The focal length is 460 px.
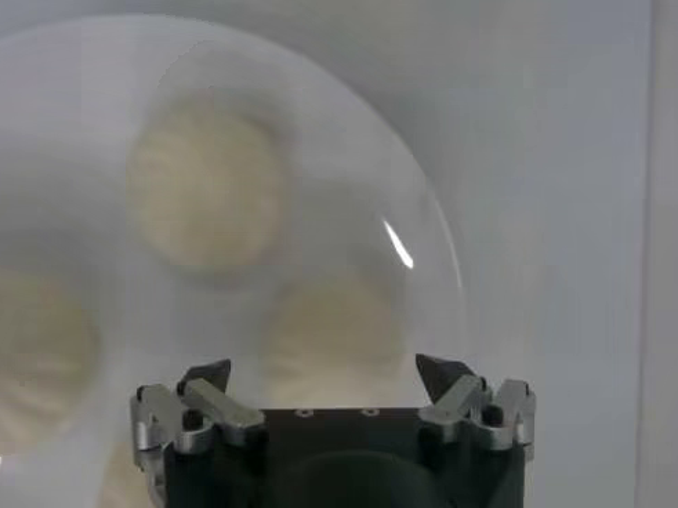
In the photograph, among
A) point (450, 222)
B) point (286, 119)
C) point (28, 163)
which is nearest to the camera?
point (28, 163)

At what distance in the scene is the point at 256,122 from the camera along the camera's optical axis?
0.784ft

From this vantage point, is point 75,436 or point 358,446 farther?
point 75,436

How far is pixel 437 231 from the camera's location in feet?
0.873

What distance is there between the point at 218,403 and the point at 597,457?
0.327 meters

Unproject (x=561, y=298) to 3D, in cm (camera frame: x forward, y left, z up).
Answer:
(34.0, -16.0, -3.3)

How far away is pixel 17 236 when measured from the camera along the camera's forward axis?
20.1cm

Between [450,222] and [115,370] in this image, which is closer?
[115,370]

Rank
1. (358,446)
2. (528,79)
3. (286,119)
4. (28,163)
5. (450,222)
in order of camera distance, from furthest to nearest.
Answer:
(528,79) > (450,222) > (286,119) > (28,163) > (358,446)

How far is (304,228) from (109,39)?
132 millimetres

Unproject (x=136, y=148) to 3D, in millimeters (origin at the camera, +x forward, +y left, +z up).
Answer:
(221, 102, 53)

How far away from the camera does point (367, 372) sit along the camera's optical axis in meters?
0.269

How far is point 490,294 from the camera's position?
31.4 centimetres

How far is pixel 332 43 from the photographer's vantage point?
0.272m

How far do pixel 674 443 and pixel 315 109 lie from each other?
0.381 metres

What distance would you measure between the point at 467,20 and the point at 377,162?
0.134 m

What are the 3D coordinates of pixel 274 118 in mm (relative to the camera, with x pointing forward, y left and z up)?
(241, 35, 72)

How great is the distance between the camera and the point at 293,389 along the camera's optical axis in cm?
25.4

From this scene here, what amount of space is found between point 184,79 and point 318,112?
70 mm

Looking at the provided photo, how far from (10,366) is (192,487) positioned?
0.448 feet

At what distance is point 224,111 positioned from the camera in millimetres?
232

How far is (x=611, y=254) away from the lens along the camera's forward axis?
0.361 metres

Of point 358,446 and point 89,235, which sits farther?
point 89,235
